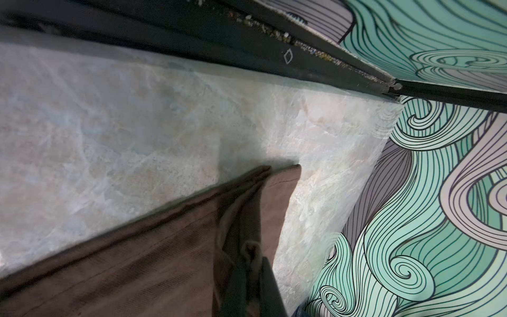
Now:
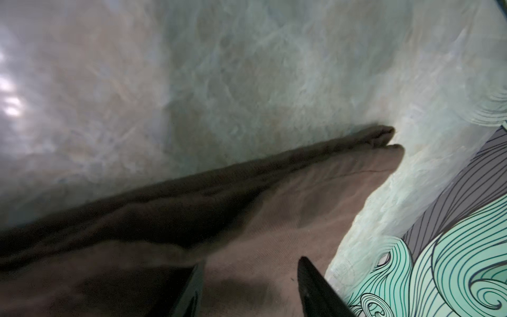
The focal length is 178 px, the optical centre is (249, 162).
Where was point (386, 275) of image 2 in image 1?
[336, 266]
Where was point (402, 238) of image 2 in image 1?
[342, 232]
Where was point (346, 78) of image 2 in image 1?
[213, 160]
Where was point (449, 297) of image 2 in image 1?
[378, 275]
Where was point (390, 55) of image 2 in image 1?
[244, 139]
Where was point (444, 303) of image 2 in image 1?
[376, 281]
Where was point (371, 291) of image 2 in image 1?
[327, 283]
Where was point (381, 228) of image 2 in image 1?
[310, 231]
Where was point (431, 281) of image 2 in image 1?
[366, 265]
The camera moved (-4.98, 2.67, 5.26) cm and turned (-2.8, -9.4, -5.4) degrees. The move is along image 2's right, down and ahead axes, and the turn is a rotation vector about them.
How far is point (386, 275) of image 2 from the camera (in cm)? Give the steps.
Match in image 1: (336, 266)
Lens distortion: small, but non-square pixels can throw off triangulation
Depth ≈ 57.7 cm
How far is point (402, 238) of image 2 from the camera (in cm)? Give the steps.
Match in image 1: (342, 232)
Lens distortion: small, but non-square pixels can throw off triangulation
Depth ≈ 52.9 cm
